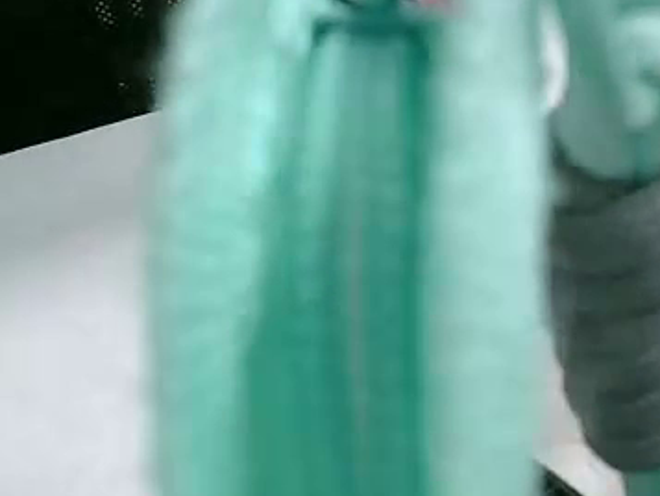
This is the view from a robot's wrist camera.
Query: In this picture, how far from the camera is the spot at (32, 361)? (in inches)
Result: Around 15.5 inches
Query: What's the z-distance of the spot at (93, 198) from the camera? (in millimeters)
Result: Around 484 millimeters
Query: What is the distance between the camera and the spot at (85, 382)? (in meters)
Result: Around 0.382 meters
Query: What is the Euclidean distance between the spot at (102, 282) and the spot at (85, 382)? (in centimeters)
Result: Around 6.6 centimeters
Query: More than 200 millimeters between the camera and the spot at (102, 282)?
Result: Yep
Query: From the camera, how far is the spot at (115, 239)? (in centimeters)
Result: Around 45.5 centimeters
